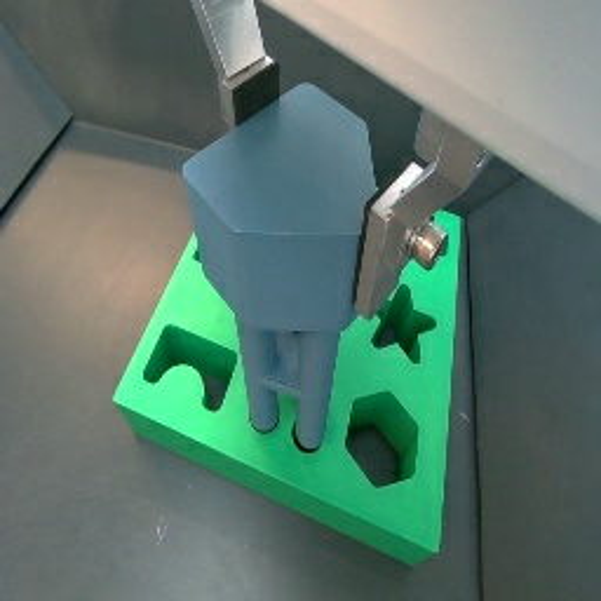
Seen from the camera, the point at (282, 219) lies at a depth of 13 cm.
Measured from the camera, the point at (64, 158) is 43 cm away.
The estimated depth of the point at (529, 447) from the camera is 27 cm.
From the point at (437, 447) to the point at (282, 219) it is 19 cm.
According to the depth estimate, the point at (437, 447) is 25 cm from the camera.
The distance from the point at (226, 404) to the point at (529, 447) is 22 cm.
